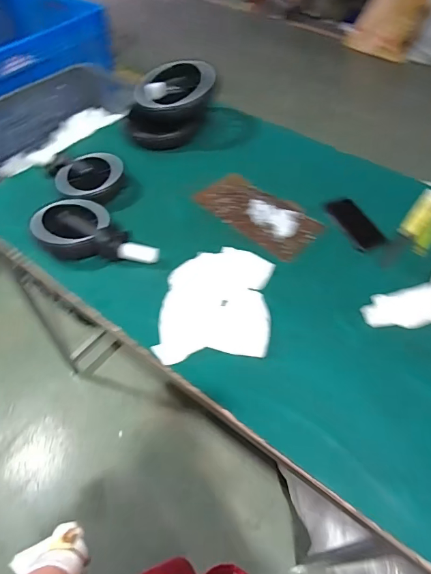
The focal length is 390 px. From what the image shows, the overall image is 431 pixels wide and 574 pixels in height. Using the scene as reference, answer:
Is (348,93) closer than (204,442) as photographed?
No

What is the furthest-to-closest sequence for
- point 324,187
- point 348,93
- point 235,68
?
point 235,68, point 348,93, point 324,187

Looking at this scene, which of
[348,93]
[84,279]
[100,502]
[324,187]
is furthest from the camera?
[348,93]

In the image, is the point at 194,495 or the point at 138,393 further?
the point at 138,393

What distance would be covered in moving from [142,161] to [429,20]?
2.179 meters

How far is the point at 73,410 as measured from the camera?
1.329m

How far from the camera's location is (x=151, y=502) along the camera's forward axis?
3.851 feet

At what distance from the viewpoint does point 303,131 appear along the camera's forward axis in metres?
2.176

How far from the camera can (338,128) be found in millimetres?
2055

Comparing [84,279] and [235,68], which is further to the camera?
[235,68]

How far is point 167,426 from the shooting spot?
1256 mm

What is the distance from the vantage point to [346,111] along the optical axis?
6.773ft

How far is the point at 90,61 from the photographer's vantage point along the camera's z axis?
1.589m

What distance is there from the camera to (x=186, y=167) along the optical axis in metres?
1.119

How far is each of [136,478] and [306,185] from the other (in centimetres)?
101.5

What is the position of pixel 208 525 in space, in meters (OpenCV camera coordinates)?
(-0.021, 0.705, 1.140)

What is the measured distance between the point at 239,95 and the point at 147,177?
159.2 cm

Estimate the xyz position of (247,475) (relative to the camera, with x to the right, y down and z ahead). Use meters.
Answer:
(0.098, 0.572, 1.170)

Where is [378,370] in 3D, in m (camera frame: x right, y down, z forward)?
(0.285, 0.146, 0.672)

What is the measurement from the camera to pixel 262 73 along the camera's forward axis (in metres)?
2.317

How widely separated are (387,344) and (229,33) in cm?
231.3

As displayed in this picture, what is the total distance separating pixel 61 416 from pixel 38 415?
0.078 meters

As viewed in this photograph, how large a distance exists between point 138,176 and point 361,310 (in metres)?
0.718
